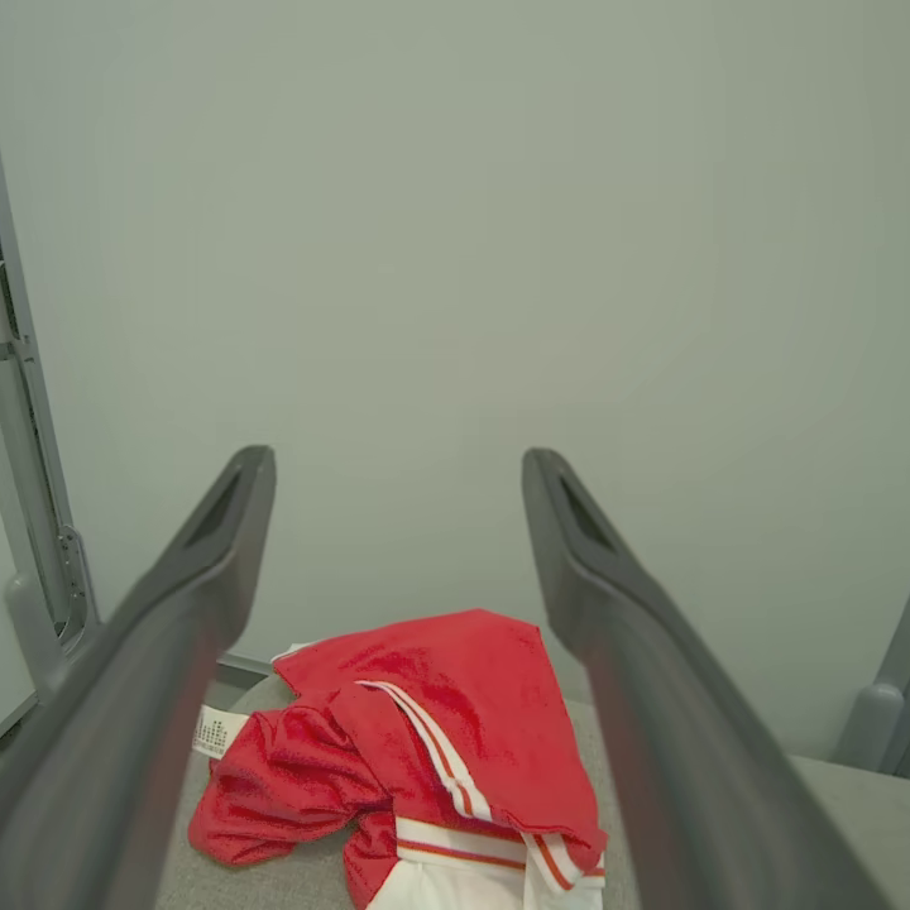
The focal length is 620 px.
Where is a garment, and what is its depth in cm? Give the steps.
Position in the image: (420, 743)
Endpoints: (216, 761), (577, 759)
Size in pixels = sqrt((577 - 216)^2 + (761 - 759)^2) = 361 px
True size: about 19.1 cm
Depth = focal length * true size / size in pixels = 620 * 19.1 / 361 = 32.8 cm
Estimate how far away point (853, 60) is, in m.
0.43
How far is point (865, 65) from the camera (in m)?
0.43
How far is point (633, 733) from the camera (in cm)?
6.5
